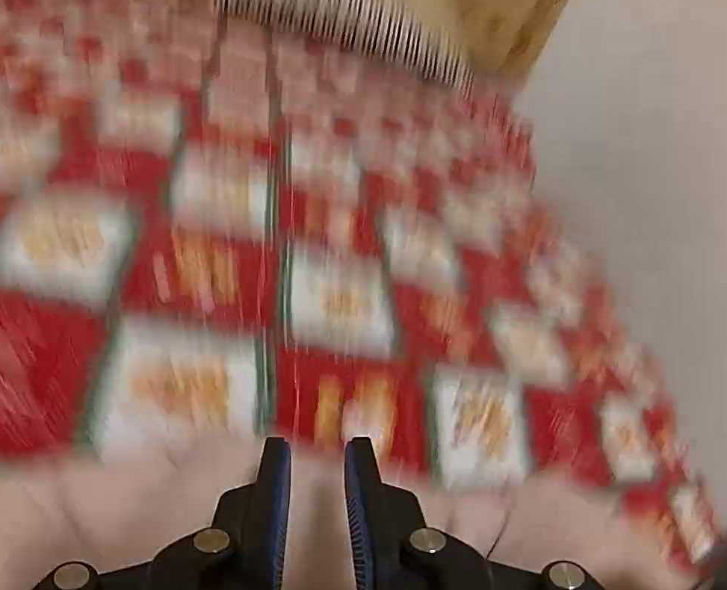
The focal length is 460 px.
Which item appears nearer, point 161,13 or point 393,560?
point 393,560

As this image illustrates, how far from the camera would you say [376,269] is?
37.1cm

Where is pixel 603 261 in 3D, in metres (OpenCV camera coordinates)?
(0.915, -0.142, 1.583)

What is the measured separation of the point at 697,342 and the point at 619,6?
1.221 m

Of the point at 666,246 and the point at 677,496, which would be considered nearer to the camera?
the point at 677,496

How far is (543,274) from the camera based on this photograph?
0.550m

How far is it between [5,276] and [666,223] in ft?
5.588

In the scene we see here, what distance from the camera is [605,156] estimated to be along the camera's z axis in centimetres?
159.5

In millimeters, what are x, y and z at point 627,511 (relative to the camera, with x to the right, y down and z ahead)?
(227, 172, 308)

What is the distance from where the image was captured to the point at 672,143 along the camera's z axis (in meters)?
1.314

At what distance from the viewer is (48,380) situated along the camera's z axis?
6.99 inches

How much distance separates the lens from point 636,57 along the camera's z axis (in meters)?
1.404

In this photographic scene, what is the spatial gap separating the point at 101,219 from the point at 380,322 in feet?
0.678

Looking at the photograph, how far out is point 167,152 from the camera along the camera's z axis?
361 millimetres

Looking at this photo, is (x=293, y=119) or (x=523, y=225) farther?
(x=523, y=225)

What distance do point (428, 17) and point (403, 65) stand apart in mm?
400

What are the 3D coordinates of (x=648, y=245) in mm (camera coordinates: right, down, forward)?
(1009, -191, 1397)

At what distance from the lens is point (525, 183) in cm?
85.8

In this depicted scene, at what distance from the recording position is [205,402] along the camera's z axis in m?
0.214

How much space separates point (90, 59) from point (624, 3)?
1761 mm

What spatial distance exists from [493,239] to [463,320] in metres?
0.205

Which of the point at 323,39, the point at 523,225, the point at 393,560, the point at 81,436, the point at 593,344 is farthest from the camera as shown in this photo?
the point at 323,39

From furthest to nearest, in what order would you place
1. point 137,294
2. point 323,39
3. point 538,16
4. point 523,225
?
point 538,16 > point 323,39 > point 523,225 > point 137,294
